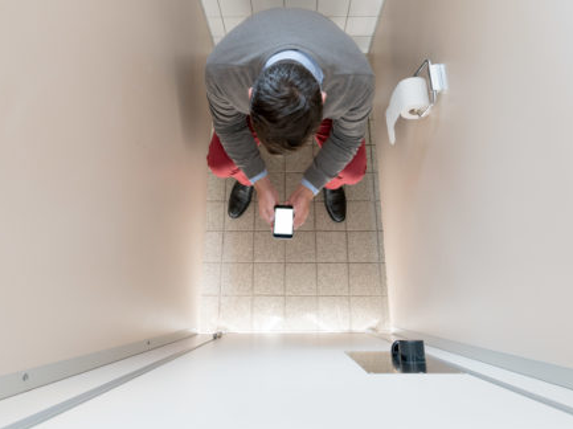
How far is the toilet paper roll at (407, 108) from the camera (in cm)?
174.8
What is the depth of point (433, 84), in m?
1.620
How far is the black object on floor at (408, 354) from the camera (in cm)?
93.4
